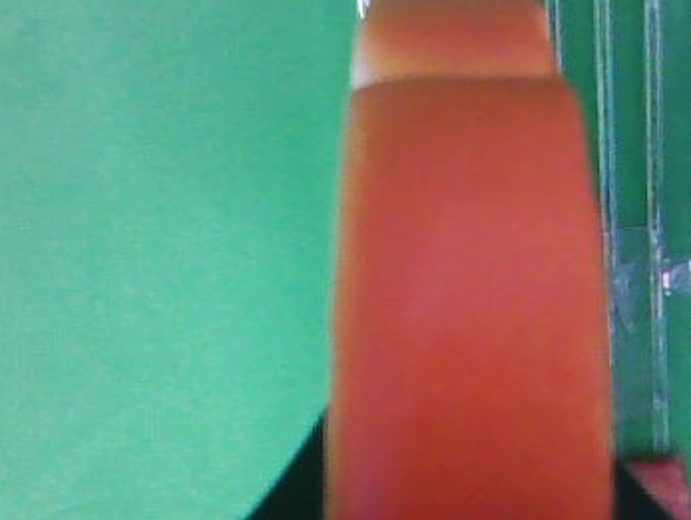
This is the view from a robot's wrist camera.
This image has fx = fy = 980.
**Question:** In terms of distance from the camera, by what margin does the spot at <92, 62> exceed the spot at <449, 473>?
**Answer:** 16.4 cm.

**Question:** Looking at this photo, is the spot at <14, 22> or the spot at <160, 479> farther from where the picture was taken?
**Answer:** The spot at <160, 479>.

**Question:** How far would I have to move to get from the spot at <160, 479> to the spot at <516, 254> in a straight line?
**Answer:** 21.4 cm.

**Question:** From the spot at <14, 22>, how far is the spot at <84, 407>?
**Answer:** 9.5 cm.

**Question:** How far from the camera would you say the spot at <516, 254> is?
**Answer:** 6.2 cm.

